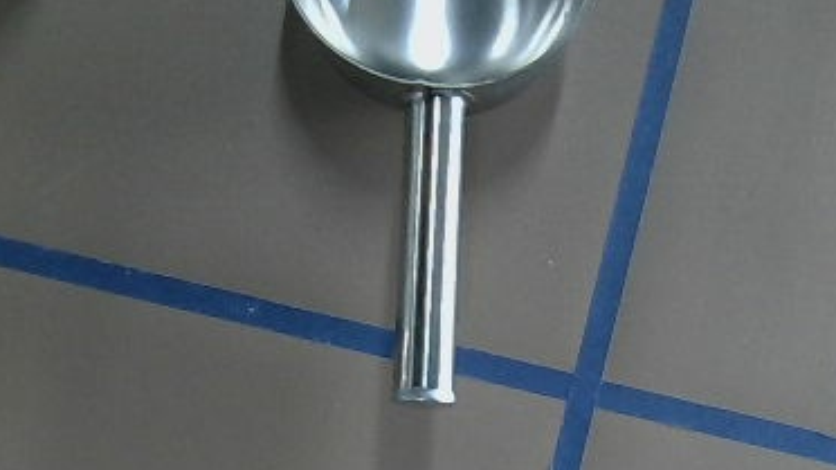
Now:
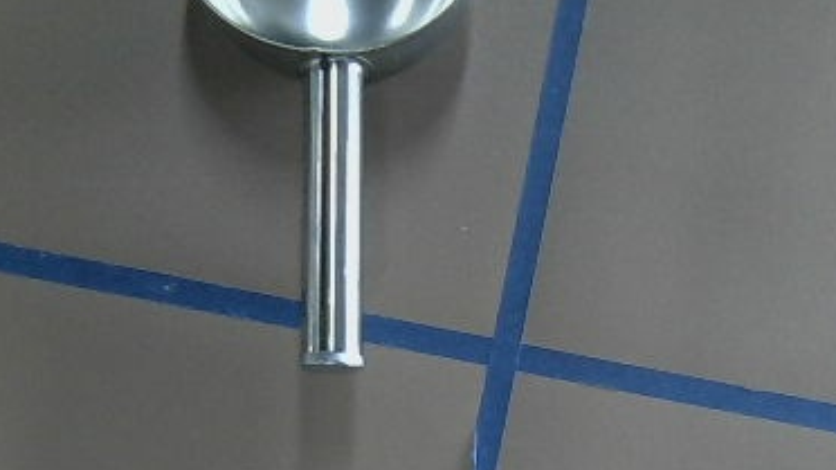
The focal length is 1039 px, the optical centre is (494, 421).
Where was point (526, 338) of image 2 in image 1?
[607, 375]
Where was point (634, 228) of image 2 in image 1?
[721, 269]
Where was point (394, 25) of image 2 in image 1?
[494, 57]
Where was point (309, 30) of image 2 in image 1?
[411, 59]
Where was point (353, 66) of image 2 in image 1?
[456, 100]
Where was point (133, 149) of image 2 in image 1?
[224, 169]
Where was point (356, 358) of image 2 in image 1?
[448, 395]
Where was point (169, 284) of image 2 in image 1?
[253, 306]
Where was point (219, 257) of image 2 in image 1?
[304, 281]
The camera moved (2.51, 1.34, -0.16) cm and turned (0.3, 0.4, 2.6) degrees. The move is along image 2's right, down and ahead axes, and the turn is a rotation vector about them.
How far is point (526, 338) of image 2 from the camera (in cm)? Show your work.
Same point in image 1: (607, 375)
Lens distortion: small
Corrected for the turn = (607, 375) rotated by (-0.3, -0.4, -2.6) degrees = (598, 376)
Parallax in x = 598 − 526 = 72 px
Pixels from centre = 598 − 494 = 104 px
Depth = (focal length × move right − pixels from centre × move ahead) ÷ parallax = (1039 × 2.51 − 104 × (-0.16)) ÷ 72 = (2607.89 − (-16.64)) ÷ 72 = 2624.53 ÷ 72 = 36.5 cm
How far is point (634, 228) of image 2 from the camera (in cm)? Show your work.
Same point in image 1: (721, 269)
Lens distortion: small
Corrected for the turn = (721, 269) rotated by (-0.3, -0.4, -2.6) degrees = (706, 265)
Parallax in x = 706 − 634 = 72 px
Pixels from centre = 706 − 494 = 212 px
Depth = (focal length × move right − pixels from centre × move ahead) ÷ parallax = (1039 × 2.51 − 212 × (-0.16)) ÷ 72 = (2607.89 − (-33.92)) ÷ 72 = 2641.81 ÷ 72 = 36.7 cm
